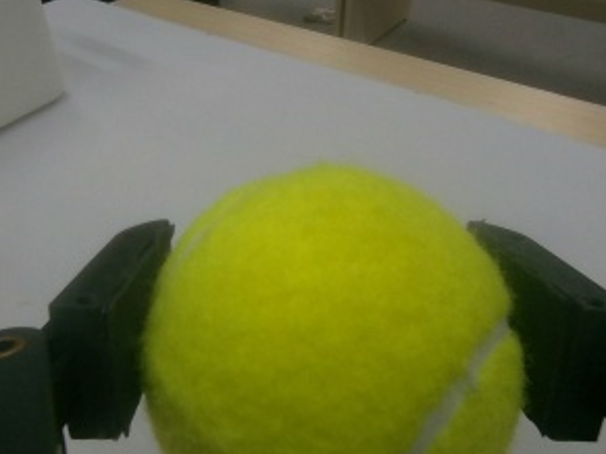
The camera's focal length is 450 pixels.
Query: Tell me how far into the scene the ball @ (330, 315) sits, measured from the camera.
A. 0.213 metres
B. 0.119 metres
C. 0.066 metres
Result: C.
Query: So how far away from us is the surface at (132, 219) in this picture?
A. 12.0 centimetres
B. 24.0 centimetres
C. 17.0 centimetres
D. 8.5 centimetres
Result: B.
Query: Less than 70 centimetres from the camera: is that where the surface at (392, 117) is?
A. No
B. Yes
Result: B.
